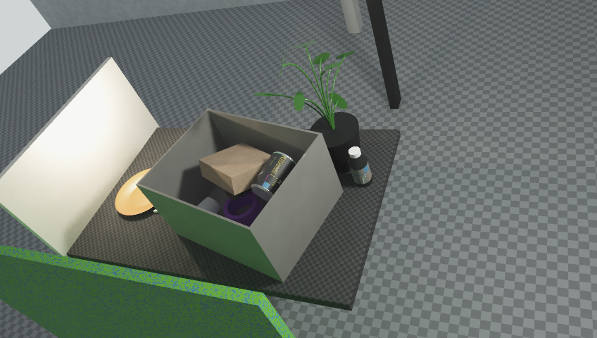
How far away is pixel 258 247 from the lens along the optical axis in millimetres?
1047

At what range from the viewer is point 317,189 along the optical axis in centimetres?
117.4

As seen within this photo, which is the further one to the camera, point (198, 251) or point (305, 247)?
point (198, 251)

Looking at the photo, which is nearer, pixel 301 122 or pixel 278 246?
pixel 278 246

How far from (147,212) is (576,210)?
67.91 inches

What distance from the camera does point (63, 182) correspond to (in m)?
1.437

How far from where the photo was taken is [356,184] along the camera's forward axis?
4.186 feet

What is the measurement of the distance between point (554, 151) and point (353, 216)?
1.487 metres

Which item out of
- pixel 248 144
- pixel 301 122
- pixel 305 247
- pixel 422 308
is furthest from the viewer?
pixel 301 122

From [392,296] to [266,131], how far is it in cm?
107.8

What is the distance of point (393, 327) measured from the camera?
1894mm

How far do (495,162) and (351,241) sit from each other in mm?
1416

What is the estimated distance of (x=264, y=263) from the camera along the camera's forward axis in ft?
3.655

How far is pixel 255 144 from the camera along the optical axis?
134.8 centimetres

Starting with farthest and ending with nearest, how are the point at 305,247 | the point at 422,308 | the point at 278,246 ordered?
1. the point at 422,308
2. the point at 305,247
3. the point at 278,246

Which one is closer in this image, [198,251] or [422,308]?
[198,251]

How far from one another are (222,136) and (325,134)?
33.8 cm

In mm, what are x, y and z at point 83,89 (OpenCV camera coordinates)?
(-676, -251, 1485)

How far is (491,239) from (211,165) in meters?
1.355

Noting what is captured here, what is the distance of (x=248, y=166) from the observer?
1202mm

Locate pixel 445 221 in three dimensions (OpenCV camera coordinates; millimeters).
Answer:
(672, 239, 2153)

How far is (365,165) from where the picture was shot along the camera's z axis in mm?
1221

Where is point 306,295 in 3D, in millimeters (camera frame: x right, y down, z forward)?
(19, 294, 1100)
